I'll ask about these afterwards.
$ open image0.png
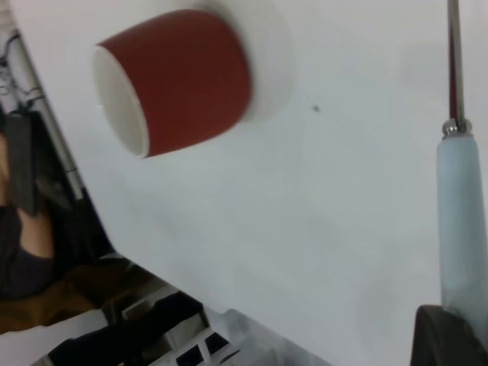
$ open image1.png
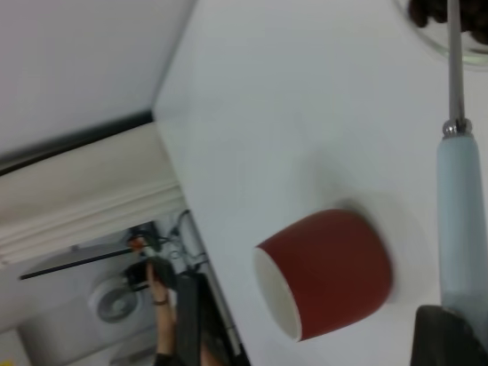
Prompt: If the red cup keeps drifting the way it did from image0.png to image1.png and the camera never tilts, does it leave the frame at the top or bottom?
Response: bottom

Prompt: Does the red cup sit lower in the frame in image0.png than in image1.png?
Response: no

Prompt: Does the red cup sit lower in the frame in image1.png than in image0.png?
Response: yes

